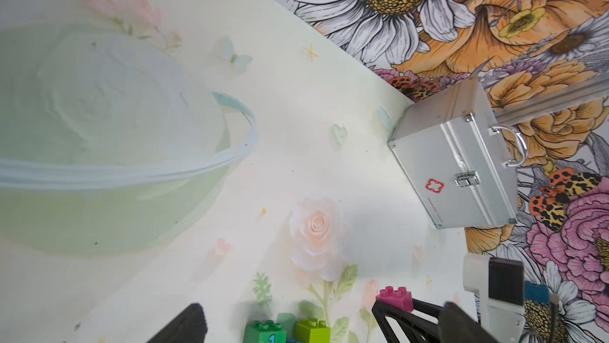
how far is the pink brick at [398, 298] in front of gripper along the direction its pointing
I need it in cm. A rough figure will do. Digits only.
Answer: 13
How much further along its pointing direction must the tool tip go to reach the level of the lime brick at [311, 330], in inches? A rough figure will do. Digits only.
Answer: 4
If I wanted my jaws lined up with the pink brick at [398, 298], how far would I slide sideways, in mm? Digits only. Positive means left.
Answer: -85
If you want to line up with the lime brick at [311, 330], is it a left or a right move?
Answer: left
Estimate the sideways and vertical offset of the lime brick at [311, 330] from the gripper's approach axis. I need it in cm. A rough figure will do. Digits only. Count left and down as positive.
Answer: (2, 18)
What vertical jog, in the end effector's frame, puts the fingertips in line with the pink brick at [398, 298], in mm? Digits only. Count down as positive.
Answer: 152
